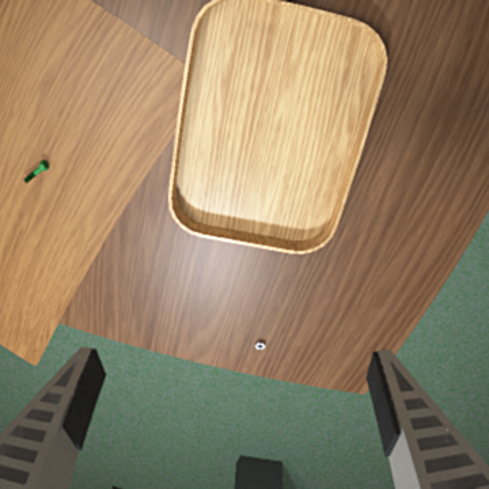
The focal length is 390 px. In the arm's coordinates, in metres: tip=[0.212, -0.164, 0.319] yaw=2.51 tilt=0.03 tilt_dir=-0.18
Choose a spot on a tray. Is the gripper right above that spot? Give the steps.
Tray: pixel (272, 122)
Going straight down, the gripper lands at: (258, 125)
Gap right in the picture ≈ 0.015 m
Gap up in the picture ≈ 0.002 m
Picture right, in the arm's axes = (cos(yaw), sin(yaw)) = (cos(2.51), sin(2.51)) = (-0.807, 0.590)
Picture up, in the arm's axes = (-sin(yaw), cos(yaw)) = (-0.590, -0.807)
Move = gap right × picture right + gap up × picture up = 0.015 × (-0.807, 0.590) + 0.002 × (-0.590, -0.807) = (-0.013, 0.007) m
New position = tip + move = (0.212, -0.164) + (-0.013, 0.007) = (0.199, -0.157) m
Distance to move = √((-0.013)² + 0.007²) = 0.015 m
Lined up (within 0.02 m)? 0.015 < 0.02, so yes
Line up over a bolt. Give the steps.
Bolt: pixel (37, 170)
Going straight down, the gripper lands at: (258, 125)
Gap right in the picture ≈ -0.269 m
Gap up in the picture ≈ -0.042 m
Picture right, in the arm's axes = (cos(yaw), sin(yaw)) = (cos(2.51), sin(2.51)) = (-0.807, 0.590)
Picture up, in the arm's axes = (-sin(yaw), cos(yaw)) = (-0.590, -0.807)
Move = gap right × picture right + gap up × picture up = -0.269 × (-0.807, 0.590) + (-0.042) × (-0.590, -0.807) = (0.242, -0.125) m
New position = tip + move = (0.212, -0.164) + (0.242, -0.125) = (0.454, -0.289) m
Distance to move = √(0.242² + (-0.125)²) = 0.272 m
Lined up to begin with (within 0.02 m)? 0.272 ≥ 0.02, so no
